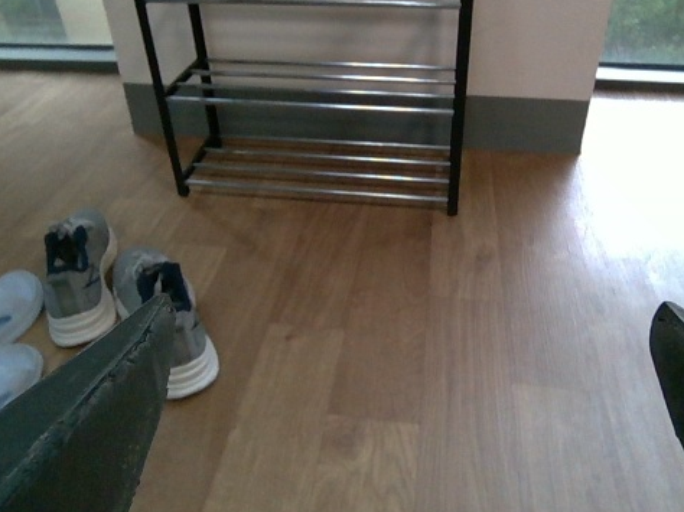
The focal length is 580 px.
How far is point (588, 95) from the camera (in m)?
1.095
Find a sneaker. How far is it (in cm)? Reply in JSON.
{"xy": [80, 241], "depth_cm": 78.3}
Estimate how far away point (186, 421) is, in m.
0.653
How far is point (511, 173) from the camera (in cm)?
109.9
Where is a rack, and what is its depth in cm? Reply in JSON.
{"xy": [233, 162], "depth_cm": 113.3}
